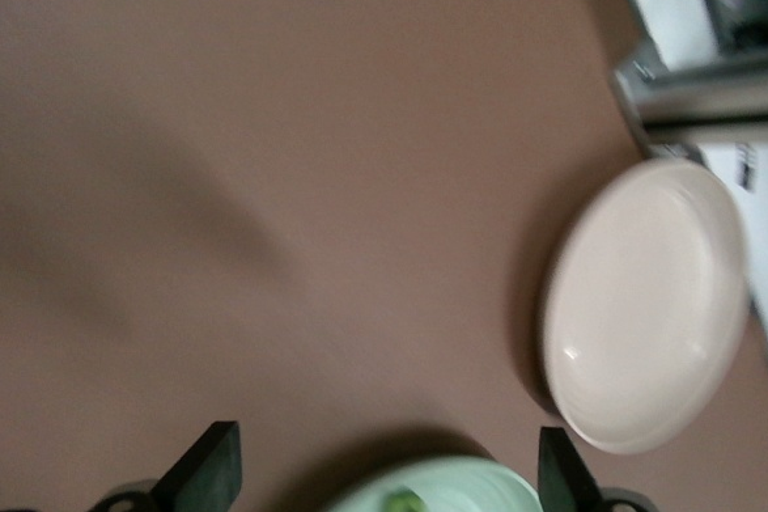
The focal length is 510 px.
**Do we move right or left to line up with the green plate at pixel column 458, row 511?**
right

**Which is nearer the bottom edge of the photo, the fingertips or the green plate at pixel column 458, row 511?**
the green plate at pixel column 458, row 511

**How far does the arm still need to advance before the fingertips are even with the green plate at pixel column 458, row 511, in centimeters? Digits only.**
15.5

